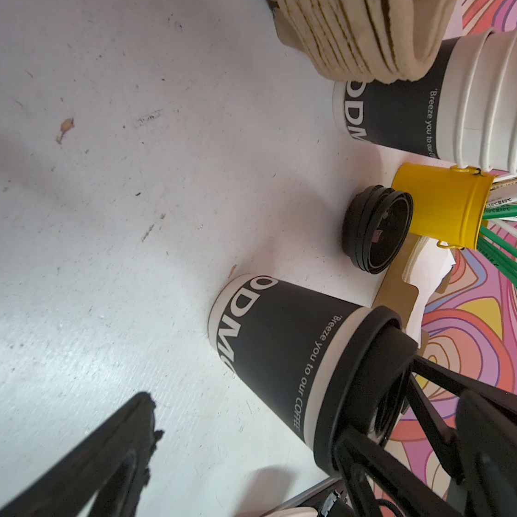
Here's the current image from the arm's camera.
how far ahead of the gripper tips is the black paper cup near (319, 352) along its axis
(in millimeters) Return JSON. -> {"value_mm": 54}
